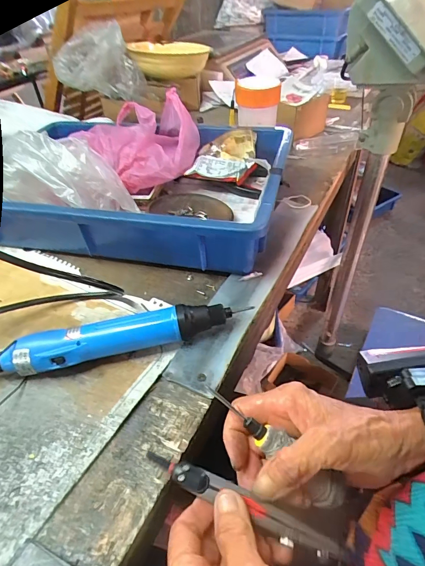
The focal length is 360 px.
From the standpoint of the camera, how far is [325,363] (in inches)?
39.78

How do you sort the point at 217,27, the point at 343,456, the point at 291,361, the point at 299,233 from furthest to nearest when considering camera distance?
the point at 217,27, the point at 291,361, the point at 299,233, the point at 343,456

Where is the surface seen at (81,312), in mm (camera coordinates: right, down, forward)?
(-143, 32, 388)

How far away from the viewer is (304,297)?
1215 millimetres

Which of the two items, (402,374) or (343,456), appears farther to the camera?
(402,374)

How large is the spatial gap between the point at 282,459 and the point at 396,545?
0.083 meters

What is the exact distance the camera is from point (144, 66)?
2.553 ft

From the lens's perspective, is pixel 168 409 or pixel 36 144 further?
pixel 36 144

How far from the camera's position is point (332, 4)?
53.45 inches

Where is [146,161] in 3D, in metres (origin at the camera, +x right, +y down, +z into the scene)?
(-0.095, -0.174, 0.506)

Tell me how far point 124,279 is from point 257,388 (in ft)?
1.535

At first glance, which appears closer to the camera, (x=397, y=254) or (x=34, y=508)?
(x=34, y=508)

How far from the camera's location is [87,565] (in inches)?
8.91

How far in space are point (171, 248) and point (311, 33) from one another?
3.570 ft

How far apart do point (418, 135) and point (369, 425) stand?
78.80 inches

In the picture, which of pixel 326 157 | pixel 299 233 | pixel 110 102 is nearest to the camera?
pixel 299 233

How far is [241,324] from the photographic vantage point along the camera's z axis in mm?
352

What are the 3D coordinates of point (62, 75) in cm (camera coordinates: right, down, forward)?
(-28.9, -40.1, 68.5)

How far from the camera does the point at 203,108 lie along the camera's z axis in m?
0.858

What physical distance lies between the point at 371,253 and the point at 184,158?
1111mm

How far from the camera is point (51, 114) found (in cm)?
71.9

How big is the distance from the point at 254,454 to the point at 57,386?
187mm

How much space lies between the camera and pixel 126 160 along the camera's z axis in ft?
1.670
